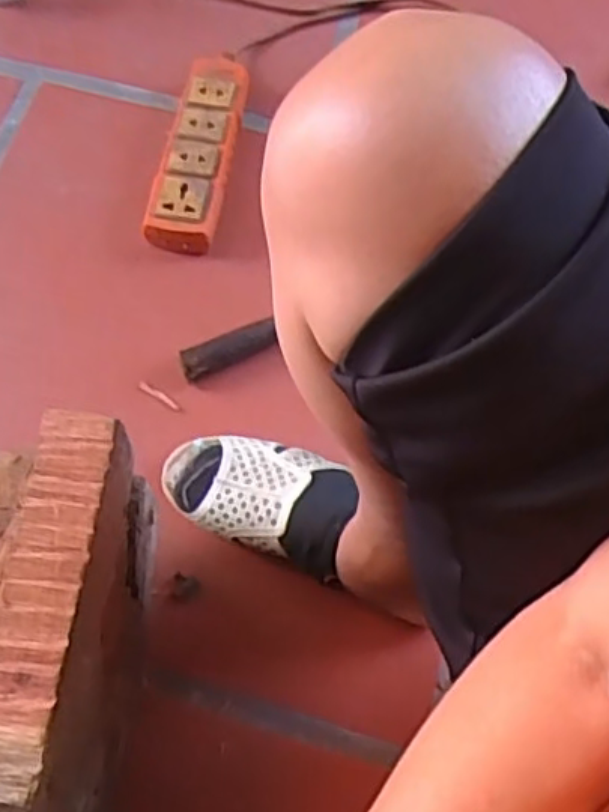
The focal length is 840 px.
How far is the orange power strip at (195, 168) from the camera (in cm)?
78.7
